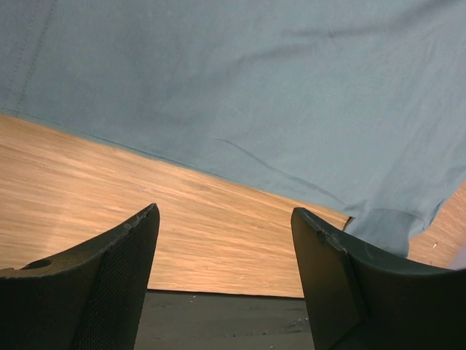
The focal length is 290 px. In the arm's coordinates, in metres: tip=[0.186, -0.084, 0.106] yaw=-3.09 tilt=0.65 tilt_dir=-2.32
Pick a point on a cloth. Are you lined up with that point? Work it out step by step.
Cloth: at (328, 103)
Where the gripper would land if lowered vertically: (169, 153)
Offset right in the picture ≈ 0.163 m
Offset up in the picture ≈ 0.026 m
Picture right, in the arm's axes = (cos(yaw), sin(yaw)) = (cos(-3.09), sin(-3.09)) = (-0.999, -0.052)
Picture up, in the arm's axes = (-sin(yaw), cos(yaw)) = (0.052, -0.999)
Move = offset right × picture right + offset up × picture up = 0.163 × (-0.999, -0.052) + 0.026 × (0.052, -0.999) = (-0.161, -0.034) m
Target = tip + move = (0.186, -0.084) + (-0.161, -0.034) = (0.025, -0.118) m
Distance to move = √((-0.161)² + (-0.034)²) = 0.165 m
Lined up (within 0.02 m)? 0.165 ≥ 0.02, so no
